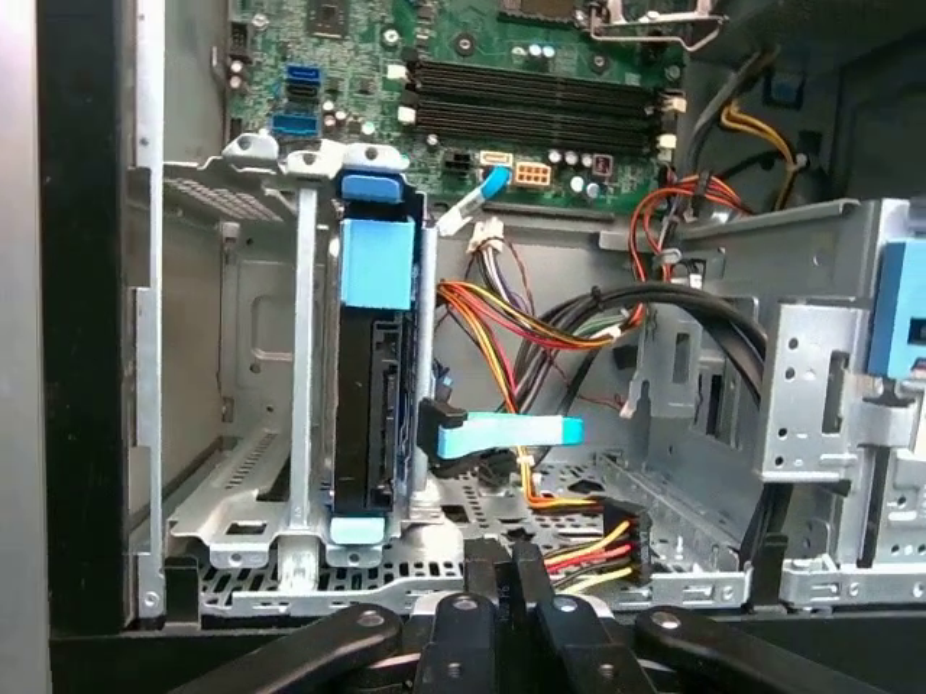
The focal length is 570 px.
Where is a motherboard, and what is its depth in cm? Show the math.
Pixel: (473, 86)
Endpoints: (229, 91), (660, 109)
Span in the image = sqrt((660 - 229)^2 + (109 - 91)^2) = 431 px
Physical span ≈ 23.0 cm
Depth = focal length * physical span / span in the image = 570 * 23.0 / 431 = 30.4 cm
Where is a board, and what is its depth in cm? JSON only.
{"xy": [355, 57], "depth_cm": 29.9}
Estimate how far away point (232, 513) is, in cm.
19.9
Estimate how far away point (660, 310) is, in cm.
29.4
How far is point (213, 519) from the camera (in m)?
0.19
